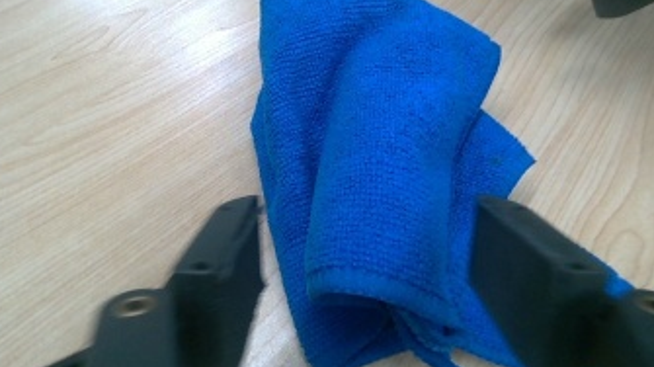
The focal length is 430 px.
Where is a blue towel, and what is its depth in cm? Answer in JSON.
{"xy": [383, 149], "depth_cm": 13.3}
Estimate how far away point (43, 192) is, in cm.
17.9
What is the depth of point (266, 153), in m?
0.174
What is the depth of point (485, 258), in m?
0.093
